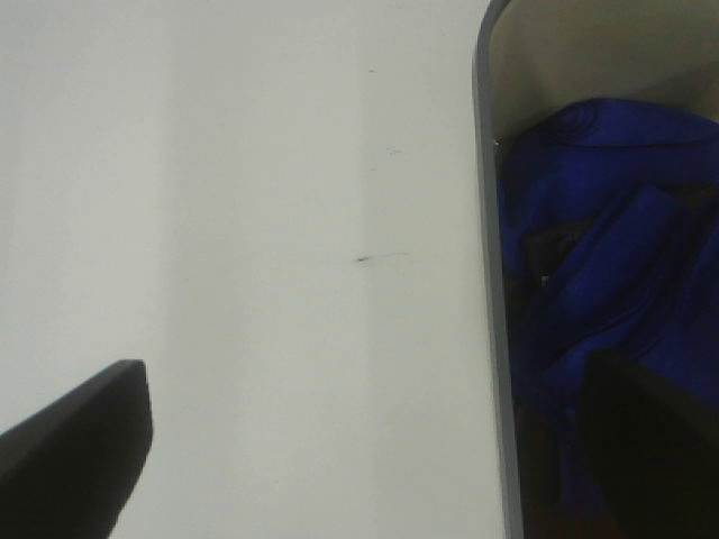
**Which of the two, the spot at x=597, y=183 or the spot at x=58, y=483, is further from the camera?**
The spot at x=597, y=183.

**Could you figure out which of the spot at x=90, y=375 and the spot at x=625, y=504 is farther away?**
The spot at x=90, y=375.

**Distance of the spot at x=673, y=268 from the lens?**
Approximately 13 in.

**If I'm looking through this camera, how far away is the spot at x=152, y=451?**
Approximately 17 in.

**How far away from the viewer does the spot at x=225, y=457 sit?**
Approximately 17 in.

